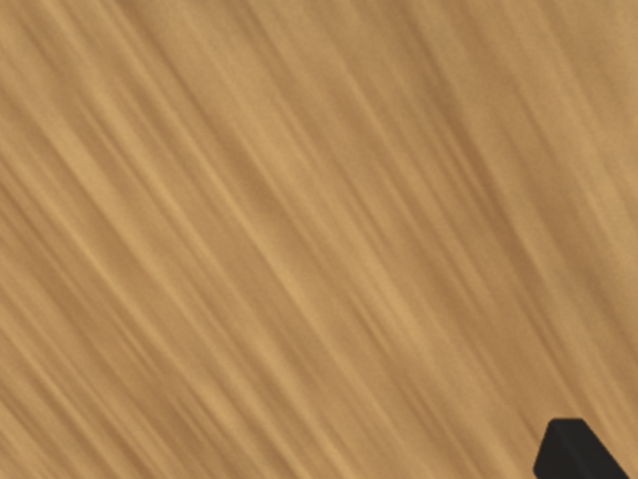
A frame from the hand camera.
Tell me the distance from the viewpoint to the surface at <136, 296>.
18.5 centimeters
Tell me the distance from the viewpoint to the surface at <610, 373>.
20.0 centimeters
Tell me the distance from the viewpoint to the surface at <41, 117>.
16.7 centimeters
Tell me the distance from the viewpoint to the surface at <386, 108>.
17.2 centimeters
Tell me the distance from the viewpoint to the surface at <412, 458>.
20.7 centimeters
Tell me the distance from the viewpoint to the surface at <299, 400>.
19.9 centimeters
